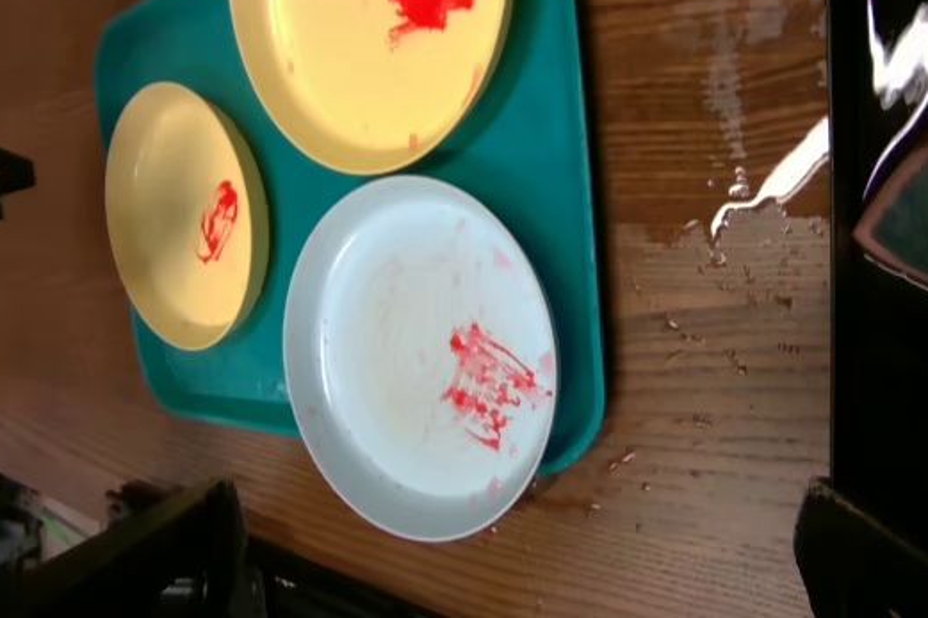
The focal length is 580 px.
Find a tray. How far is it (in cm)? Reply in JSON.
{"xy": [512, 157], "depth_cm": 28.3}
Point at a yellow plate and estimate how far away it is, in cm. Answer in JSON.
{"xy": [187, 214], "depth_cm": 42.8}
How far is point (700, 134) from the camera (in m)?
0.237
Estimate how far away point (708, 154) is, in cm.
23.6
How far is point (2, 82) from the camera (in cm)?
57.9
